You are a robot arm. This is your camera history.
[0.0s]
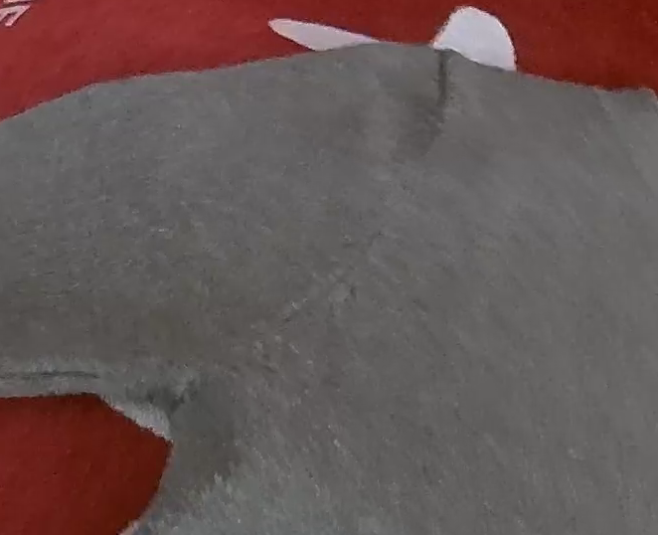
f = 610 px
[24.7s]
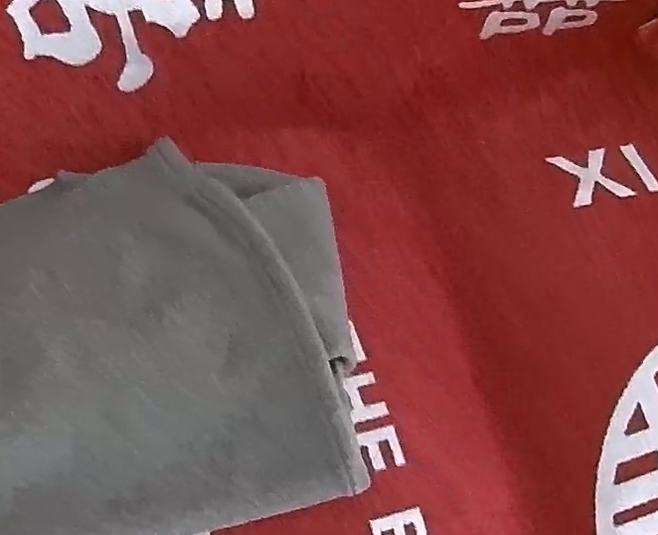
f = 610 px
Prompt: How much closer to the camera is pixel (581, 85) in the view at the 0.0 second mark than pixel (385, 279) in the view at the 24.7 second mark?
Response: 172 mm

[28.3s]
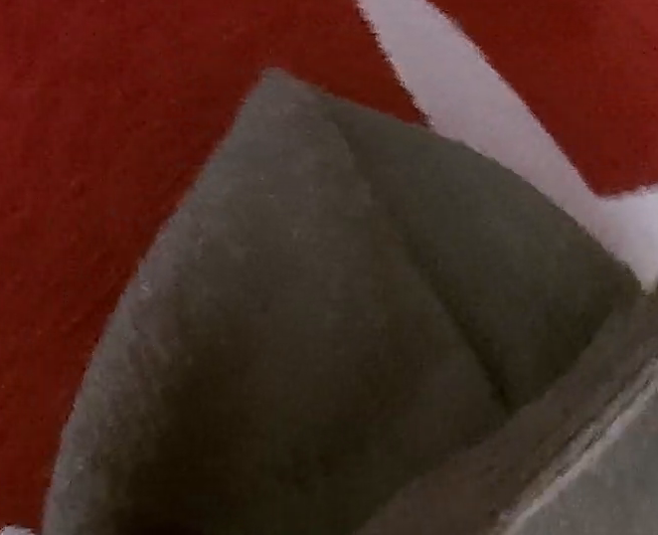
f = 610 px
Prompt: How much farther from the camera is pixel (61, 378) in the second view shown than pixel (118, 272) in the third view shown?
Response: 211 mm

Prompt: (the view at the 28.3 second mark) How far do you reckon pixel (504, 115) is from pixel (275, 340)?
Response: 78 mm

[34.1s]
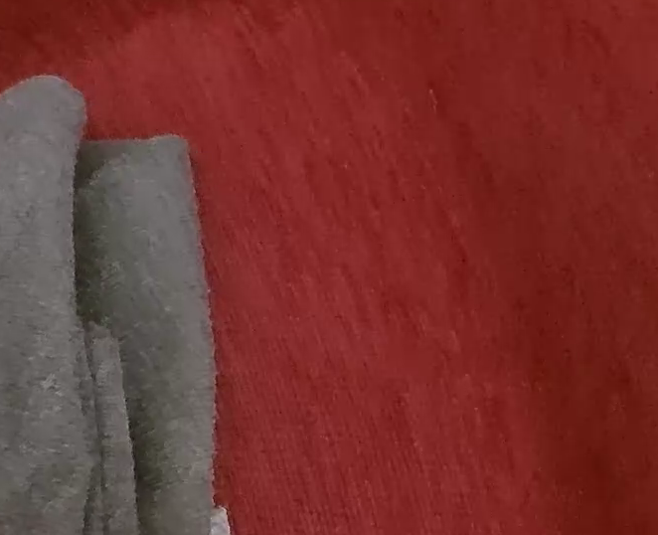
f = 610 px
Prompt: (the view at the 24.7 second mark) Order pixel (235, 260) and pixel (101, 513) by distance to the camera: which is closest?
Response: pixel (101, 513)

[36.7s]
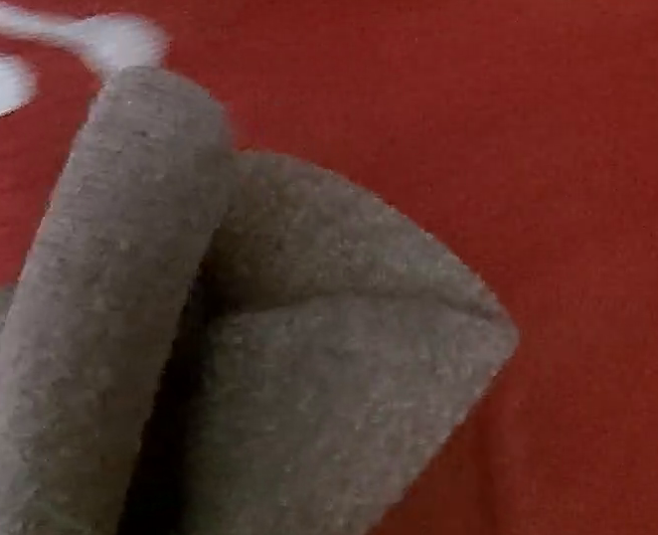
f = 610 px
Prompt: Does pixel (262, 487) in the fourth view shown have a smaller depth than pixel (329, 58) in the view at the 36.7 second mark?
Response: yes

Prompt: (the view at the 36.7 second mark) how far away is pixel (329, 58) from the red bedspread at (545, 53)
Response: 71 mm

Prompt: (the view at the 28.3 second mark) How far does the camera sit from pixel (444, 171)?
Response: 143 mm

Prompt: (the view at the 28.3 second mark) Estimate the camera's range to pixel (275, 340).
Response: 130 mm

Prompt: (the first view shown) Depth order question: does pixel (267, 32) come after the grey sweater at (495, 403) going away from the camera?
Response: yes

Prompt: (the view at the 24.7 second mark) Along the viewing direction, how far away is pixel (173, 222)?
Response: 405 mm

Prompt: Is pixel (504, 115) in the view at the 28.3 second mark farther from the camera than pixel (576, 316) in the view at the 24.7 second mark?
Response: no

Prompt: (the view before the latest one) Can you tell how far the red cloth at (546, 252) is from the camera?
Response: 156 mm

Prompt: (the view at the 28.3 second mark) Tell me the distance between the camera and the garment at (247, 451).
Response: 126 mm

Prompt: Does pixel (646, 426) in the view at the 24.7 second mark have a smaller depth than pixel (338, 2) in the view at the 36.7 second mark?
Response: no

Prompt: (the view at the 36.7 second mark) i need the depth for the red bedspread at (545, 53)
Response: 155 mm

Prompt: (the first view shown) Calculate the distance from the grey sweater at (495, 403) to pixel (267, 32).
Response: 203 mm

